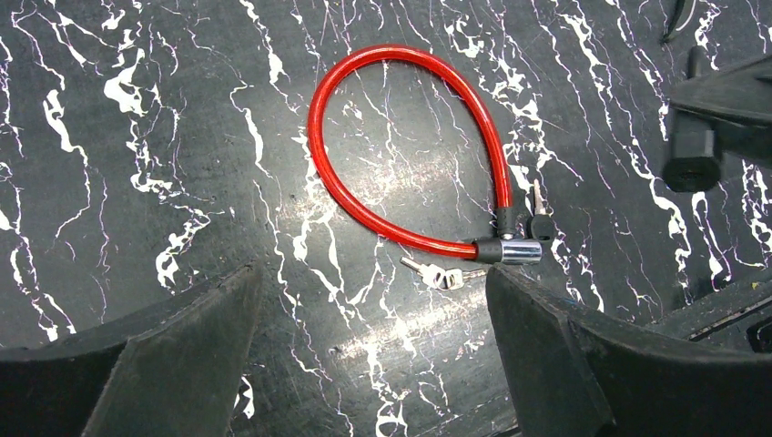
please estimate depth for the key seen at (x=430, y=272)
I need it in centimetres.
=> 35.0 centimeters
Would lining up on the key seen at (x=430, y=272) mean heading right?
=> yep
